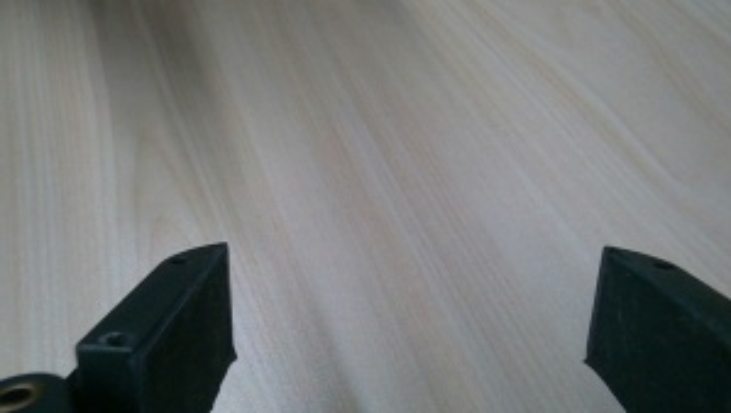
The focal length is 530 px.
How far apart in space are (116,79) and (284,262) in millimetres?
118

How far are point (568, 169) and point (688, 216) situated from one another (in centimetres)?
3.9

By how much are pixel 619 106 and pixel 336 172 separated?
10.5 cm

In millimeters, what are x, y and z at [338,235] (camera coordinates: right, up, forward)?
(-9, -10, 169)

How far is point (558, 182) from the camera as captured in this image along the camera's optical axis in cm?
17.7

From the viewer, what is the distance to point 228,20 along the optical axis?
0.24 m

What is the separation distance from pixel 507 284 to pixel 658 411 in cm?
7.8

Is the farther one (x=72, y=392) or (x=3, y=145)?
(x=3, y=145)

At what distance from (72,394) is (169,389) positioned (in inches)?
0.49

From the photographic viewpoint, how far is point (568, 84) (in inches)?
8.00

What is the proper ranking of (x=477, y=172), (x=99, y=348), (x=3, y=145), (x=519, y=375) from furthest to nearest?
1. (x=3, y=145)
2. (x=477, y=172)
3. (x=519, y=375)
4. (x=99, y=348)

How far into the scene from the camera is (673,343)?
3.00 inches

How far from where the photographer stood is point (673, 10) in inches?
8.83

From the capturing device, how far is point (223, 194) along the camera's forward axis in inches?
7.15

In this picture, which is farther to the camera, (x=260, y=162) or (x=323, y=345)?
(x=260, y=162)

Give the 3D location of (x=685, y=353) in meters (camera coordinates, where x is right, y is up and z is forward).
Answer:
(0.045, -0.021, 0.074)

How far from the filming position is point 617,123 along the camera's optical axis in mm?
191

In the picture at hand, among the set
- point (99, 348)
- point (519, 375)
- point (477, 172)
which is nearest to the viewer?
point (99, 348)

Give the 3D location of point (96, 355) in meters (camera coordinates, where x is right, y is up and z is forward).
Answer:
(-0.033, -0.018, 0.063)

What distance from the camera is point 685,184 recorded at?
0.17m

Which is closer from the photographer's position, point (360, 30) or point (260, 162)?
point (260, 162)

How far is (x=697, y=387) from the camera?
71 millimetres
